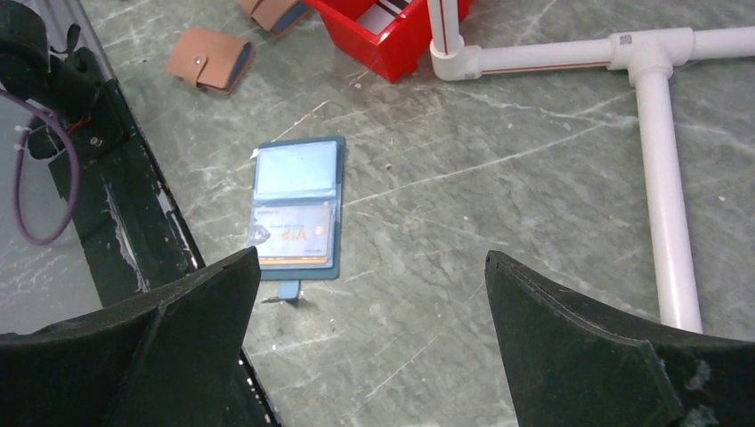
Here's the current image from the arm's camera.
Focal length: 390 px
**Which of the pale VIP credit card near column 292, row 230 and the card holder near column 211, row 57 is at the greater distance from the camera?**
The card holder.

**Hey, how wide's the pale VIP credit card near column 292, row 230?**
6.0 centimeters.

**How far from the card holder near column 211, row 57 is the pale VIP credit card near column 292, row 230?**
26.5 centimeters.

